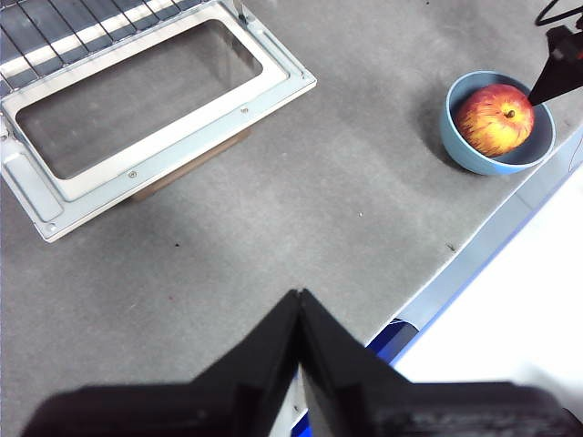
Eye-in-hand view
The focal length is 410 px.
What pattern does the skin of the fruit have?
Red and yellow streaks

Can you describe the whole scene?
A grey, speckled tabletop is seen from above, with an open toaster-style oven at the upper left showing its wire rack and framed door. A blue bowl holding a red and yellow fruit sits near the table's edge on the right, with a dark tool tip beside it. A blurry black gripper reaches in from the bottom, and a bright white area lies beyond the table's edge.

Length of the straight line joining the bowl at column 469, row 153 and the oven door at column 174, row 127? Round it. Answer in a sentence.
The segment joining the bowl at column 469, row 153 and the oven door at column 174, row 127 has a length of 29 cm.

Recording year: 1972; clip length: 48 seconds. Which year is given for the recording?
The recording year is given as 1972.

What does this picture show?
A grey tabletop holds a small oven with its windowed door open and a blue bowl with a red and yellow fruit in it, with dark gripper parts at the edge of the view.

